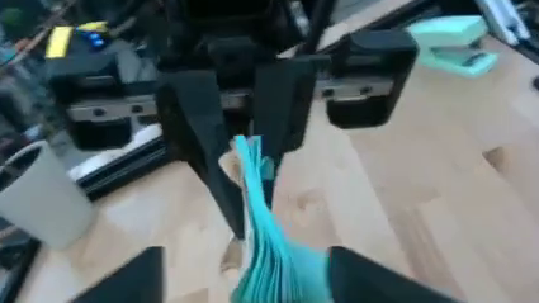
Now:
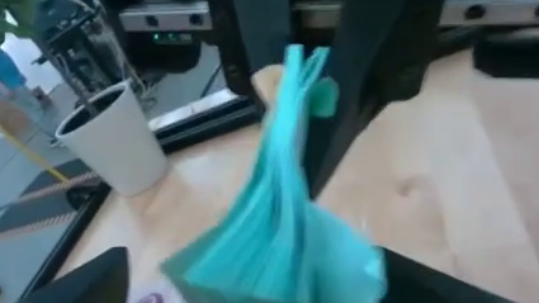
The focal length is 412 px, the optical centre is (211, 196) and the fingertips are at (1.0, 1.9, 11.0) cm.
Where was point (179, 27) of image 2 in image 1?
[122, 115]
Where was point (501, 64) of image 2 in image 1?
[345, 120]
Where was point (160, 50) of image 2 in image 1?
[99, 129]
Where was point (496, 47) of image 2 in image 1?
[338, 105]
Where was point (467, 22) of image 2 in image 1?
[324, 98]
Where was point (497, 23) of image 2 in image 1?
[341, 98]
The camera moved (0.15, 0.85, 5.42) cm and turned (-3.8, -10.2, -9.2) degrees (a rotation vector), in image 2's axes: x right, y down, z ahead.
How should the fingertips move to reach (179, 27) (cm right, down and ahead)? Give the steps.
In image 1: (122, 115)
Lens distortion: small
With the camera's turn undone = (122, 115) rotated by (3.8, 10.2, 9.2) degrees = (212, 81)
Shift in y = 81 − 27 = 54 px
Pixels from centre = 81 − 196 = -115 px
Depth = (focal length × move down − pixels from centre × move ahead) / shift = (412 × 0.85 − (-115) × 5.42) / 54 = (350.2 − (-623.3)) / 54 = 973.5 / 54 = 18.0 cm
Right of the camera = (x − centre x) × depth / focal length = (179 − 211) × 18.0 / 412 = -1.4 cm
Down from the camera = (y − centre y) × depth / focal length = (27 − 196) × 18.0 / 412 = -7.4 cm
From the fingertips = (right, down, depth) − fingertips = (-1.4, -7.4, 18.0) − (1.0, 1.9, 11.0) = (-2.4, -9.3, 7.0) cm
Would the fingertips close on that exact spot? no
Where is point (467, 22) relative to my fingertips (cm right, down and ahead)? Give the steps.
In image 1: (324, 98)
Lens distortion: small
With the camera's turn undone = (324, 98) rotated by (3.8, 10.2, 9.2) degrees = (429, 88)
Shift in y = 88 − 22 = 66 px
Pixels from centre = 88 − 196 = -108 px
Depth = (focal length × move down − pixels from centre × move ahead) / shift = (412 × 0.85 − (-108) × 5.42) / 66 = (350.2 − (-585.36)) / 66 = 935.56 / 66 = 14.2 cm
Right of the camera = (x − centre x) × depth / focal length = (467 − 211) × 14.2 / 412 = 8.8 cm
Down from the camera = (y − centre y) × depth / focal length = (22 − 196) × 14.2 / 412 = -6.0 cm
From the fingertips = (right, down, depth) − fingertips = (8.8, -6.0, 14.2) − (1.0, 1.9, 11.0) = (7.8, -7.9, 3.2) cm
Would the fingertips close on that exact spot? no
